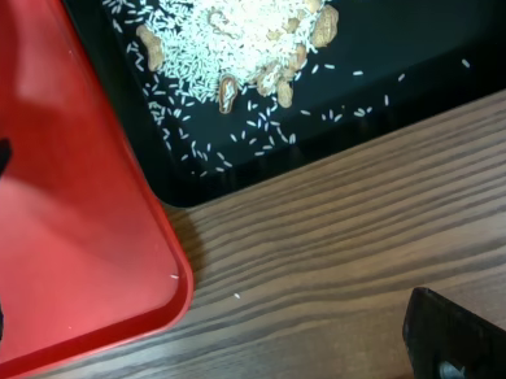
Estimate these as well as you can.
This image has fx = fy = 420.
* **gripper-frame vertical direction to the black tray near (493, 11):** Up
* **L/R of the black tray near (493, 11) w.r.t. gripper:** Right
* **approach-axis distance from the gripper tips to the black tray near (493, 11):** 20.5cm
